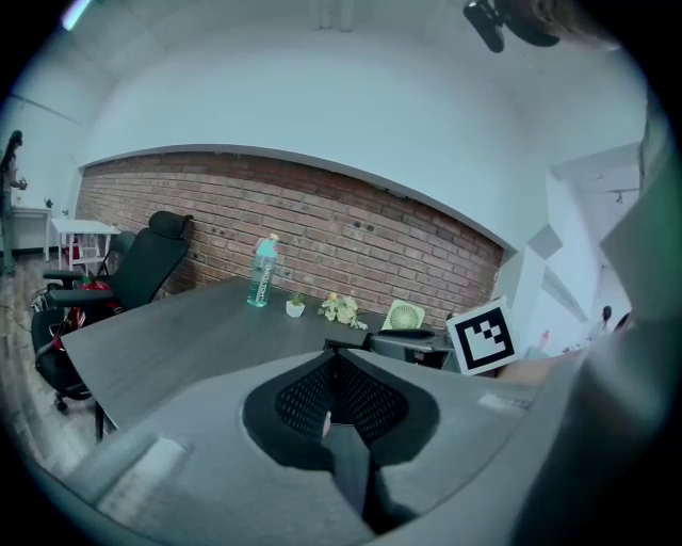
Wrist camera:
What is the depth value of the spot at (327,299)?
Approximately 891 millimetres.
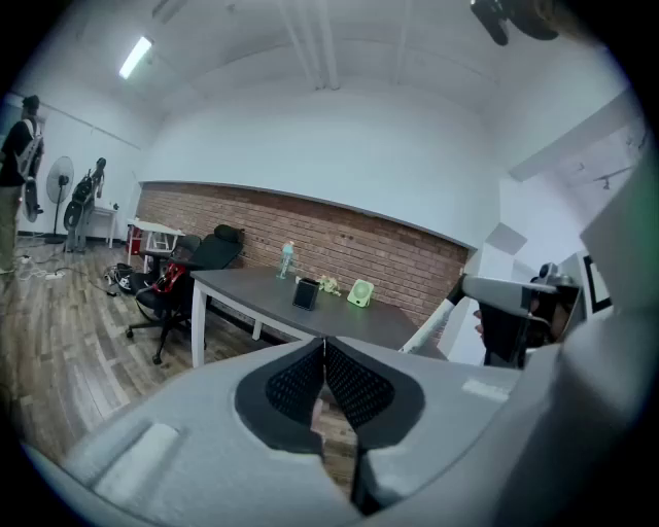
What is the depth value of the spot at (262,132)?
Approximately 1324 millimetres.
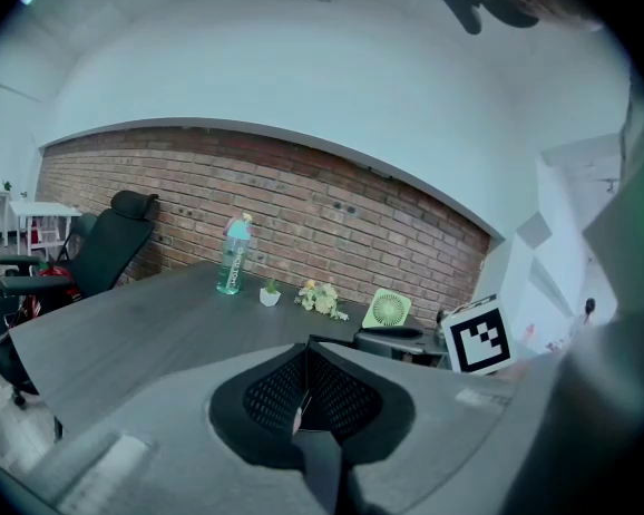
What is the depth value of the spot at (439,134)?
Approximately 686 millimetres.
